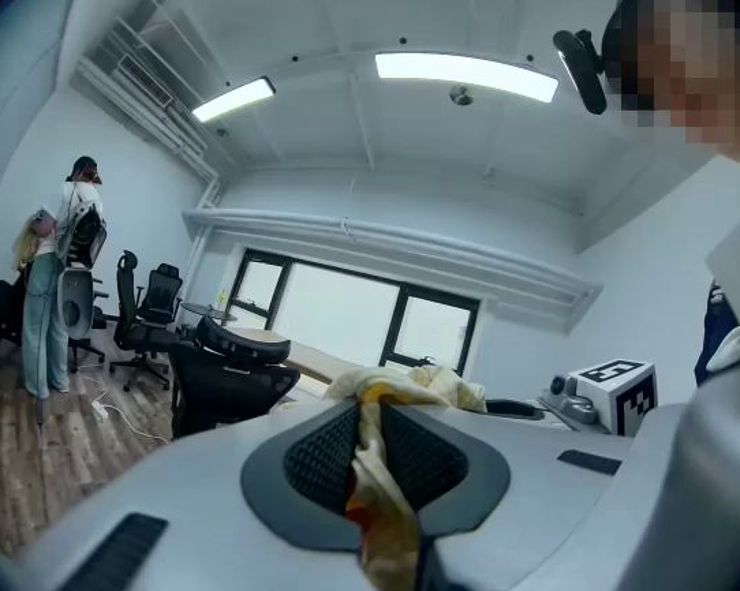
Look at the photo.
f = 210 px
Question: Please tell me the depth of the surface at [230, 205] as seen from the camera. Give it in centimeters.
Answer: ~315.5 cm

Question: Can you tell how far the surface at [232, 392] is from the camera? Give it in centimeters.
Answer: ~65.1 cm

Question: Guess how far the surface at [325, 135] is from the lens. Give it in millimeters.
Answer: ~2467 mm

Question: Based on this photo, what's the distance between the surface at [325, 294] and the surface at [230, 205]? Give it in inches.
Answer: ~98.7 in

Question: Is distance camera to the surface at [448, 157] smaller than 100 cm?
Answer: no

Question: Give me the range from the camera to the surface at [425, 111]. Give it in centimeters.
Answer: ~179.0 cm

